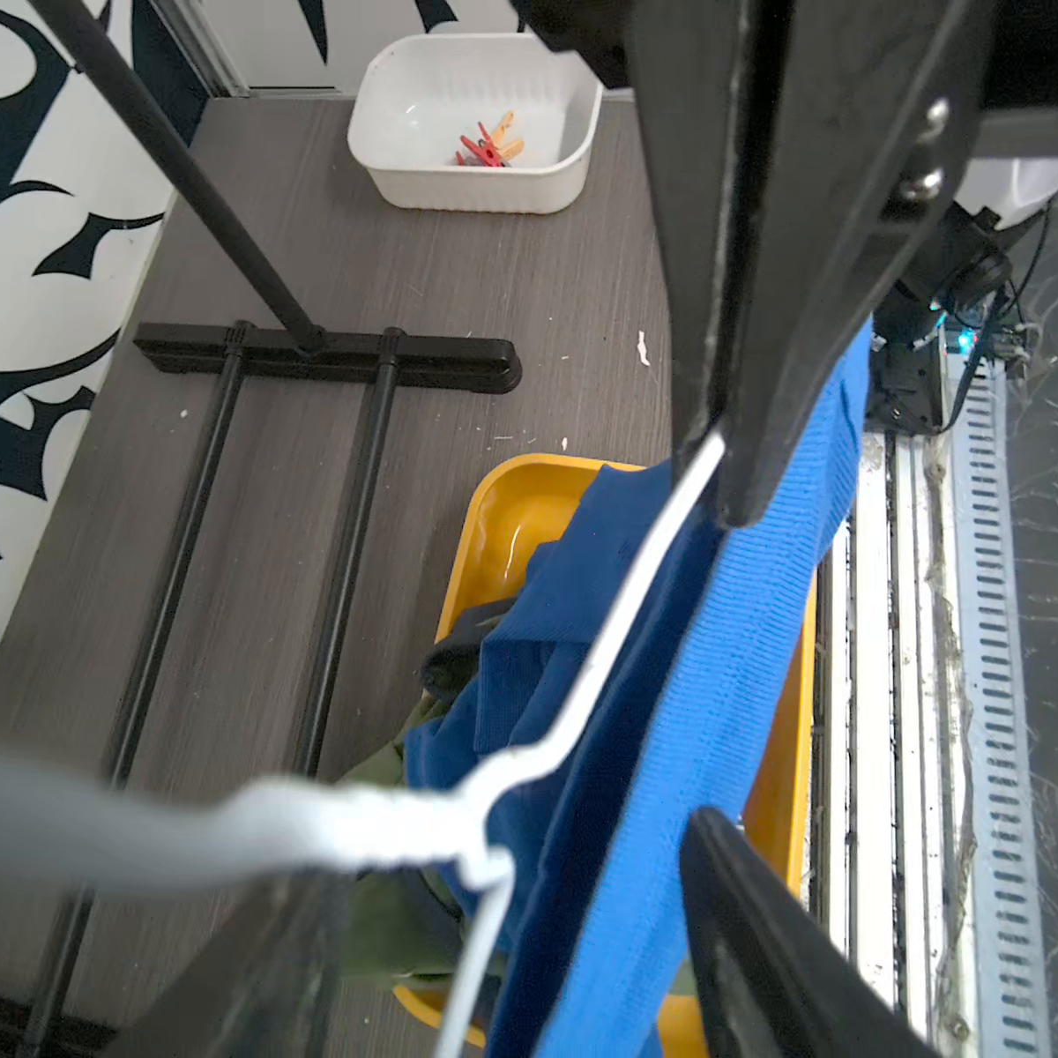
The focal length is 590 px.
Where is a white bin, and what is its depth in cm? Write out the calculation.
Pixel: (469, 187)
Opposite edges: (354, 98), (593, 144)
Size in the image = sqrt((593 - 354)^2 + (144 - 98)^2) = 243 px
Physical size ≈ 24.9 cm
Depth = focal length * physical size / size in the image = 590 * 24.9 / 243 = 60.5 cm
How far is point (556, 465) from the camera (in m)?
0.45
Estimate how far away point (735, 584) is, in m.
0.12
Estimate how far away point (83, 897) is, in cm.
44.7
